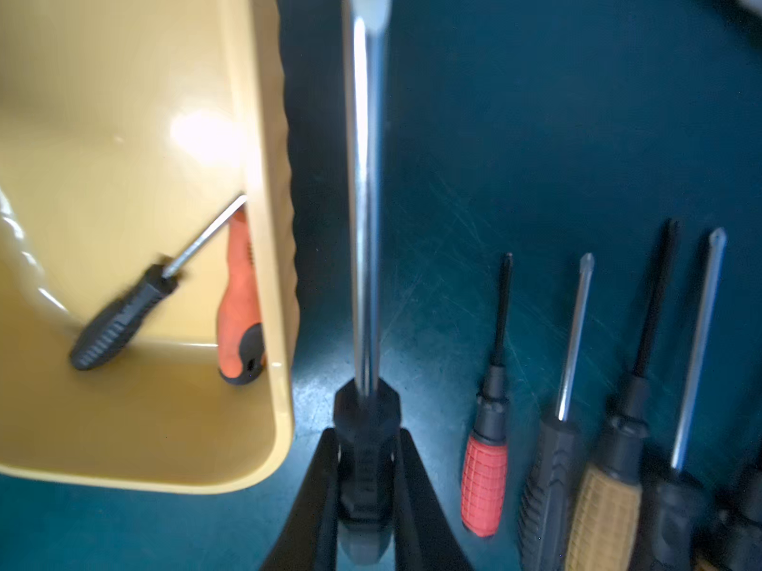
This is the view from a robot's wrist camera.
Tip to tip, the black handle at (111, 329) measures about 7 centimetres.
Taking its longest dimension, the orange handle at (485, 458) measures about 4 centimetres.
To grasp the orange handle at (485, 458), the gripper must open about 2 centimetres.
The distance between the lens and the black handle at (111, 329) is 16 centimetres.
